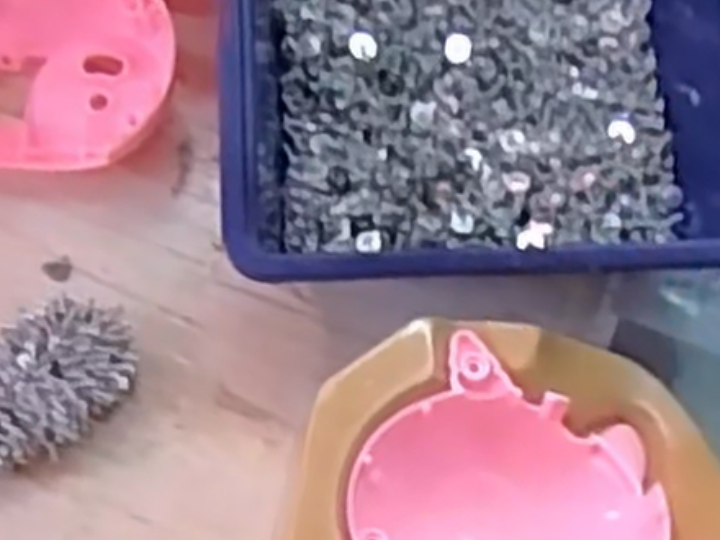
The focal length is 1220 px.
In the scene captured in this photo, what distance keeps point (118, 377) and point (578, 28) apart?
0.172 m

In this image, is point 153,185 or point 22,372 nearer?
point 22,372

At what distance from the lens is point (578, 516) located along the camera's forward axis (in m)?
0.309

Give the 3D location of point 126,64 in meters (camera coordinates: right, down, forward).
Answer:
(-0.071, -0.062, 0.366)

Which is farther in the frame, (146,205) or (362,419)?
(146,205)

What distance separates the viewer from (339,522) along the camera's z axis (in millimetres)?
281

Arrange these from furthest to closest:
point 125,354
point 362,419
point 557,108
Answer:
point 557,108, point 125,354, point 362,419

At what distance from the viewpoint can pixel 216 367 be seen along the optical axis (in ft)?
1.144

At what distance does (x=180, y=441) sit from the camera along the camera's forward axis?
0.339m

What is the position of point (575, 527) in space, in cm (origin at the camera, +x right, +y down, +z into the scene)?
(5.3, 6.4, 31.0)

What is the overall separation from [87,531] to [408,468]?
0.091m

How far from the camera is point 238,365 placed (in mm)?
349

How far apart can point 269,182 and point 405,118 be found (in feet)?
0.161

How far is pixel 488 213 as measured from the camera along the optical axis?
0.353m

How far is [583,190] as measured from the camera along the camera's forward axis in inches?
13.87

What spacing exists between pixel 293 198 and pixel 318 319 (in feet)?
0.119

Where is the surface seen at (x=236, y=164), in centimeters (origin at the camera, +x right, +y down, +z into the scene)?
(-3.1, -2.7, 30.9)

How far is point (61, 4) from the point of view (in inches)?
14.45

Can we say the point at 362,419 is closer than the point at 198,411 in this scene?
Yes

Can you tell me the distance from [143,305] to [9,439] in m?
0.057

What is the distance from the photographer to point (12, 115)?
0.371 m

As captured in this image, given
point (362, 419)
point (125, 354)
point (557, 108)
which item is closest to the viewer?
point (362, 419)

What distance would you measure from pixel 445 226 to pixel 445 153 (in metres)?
0.022
